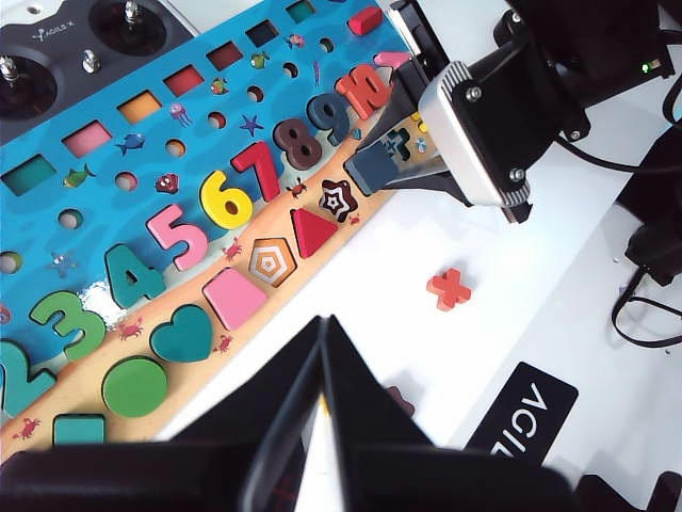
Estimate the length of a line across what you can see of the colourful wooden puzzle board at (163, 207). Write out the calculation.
True size ≈ 17.9 cm
Edges: (67, 111), (271, 315)
Apparent size = sqrt((271 - 67)^2 + (315 - 111)^2) = 288 px
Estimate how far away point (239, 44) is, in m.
0.359
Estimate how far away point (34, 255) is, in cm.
27.3
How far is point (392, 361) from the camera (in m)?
0.356
